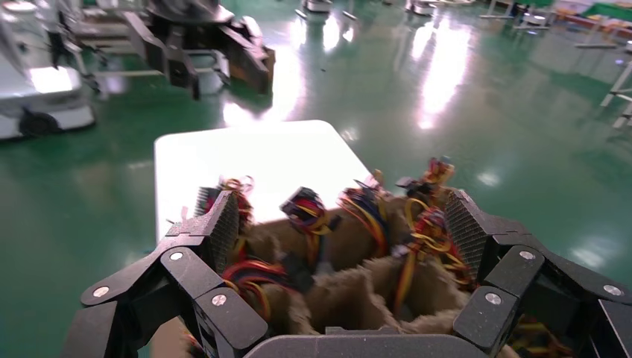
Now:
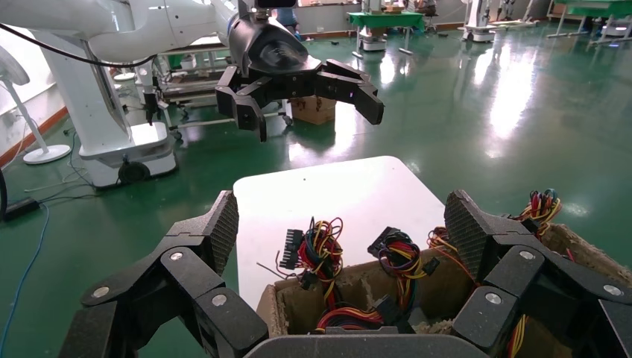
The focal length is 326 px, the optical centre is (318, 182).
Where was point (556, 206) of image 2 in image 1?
[449, 172]
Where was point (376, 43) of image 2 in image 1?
[321, 4]
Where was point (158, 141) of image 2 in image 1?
[70, 90]
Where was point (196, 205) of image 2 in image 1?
[119, 165]
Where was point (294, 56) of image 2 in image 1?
[201, 4]
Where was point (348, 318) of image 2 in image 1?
[254, 271]
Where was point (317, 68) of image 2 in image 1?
[225, 21]
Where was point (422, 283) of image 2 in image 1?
[330, 239]
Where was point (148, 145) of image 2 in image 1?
[56, 93]
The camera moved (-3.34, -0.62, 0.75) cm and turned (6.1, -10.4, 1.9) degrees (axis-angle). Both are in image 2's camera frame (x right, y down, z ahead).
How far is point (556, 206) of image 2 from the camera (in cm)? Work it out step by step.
In image 1: (449, 172)
Lens distortion: small
With the camera's turn undone = (449, 172) rotated by (-6.1, 10.4, -1.9) degrees = (525, 202)
Shift in x = 525 − 556 = -31 px
Pixels from centre = 525 − 318 = 207 px
Depth = (focal length × move right − pixels from centre × move ahead) ÷ shift = (326 × (-3.34) − 207 × 0.75) ÷ (-31) = (-1088.84 − 155.25) ÷ (-31) = -1244.09 ÷ (-31) = 40.1 cm
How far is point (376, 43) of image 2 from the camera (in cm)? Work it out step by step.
In image 1: (321, 4)
Lens distortion: small
With the camera's turn undone = (321, 4) rotated by (-6.1, 10.4, -1.9) degrees = (374, 43)
Shift in x = 374 − 376 = -2 px, too small to triangulate
Estimated depth ≈ 489.6 cm
